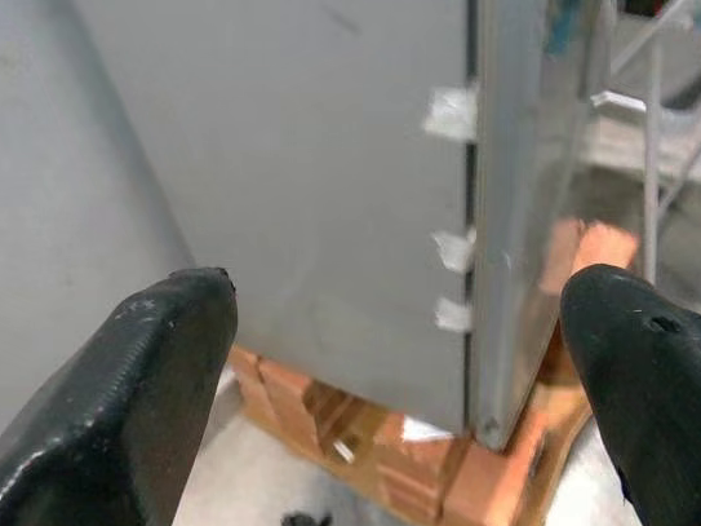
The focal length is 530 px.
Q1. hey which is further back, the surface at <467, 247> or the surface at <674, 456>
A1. I think the surface at <467, 247>.

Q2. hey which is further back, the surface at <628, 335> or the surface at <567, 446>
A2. I think the surface at <567, 446>.

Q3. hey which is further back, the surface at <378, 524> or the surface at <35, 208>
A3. I think the surface at <378, 524>.

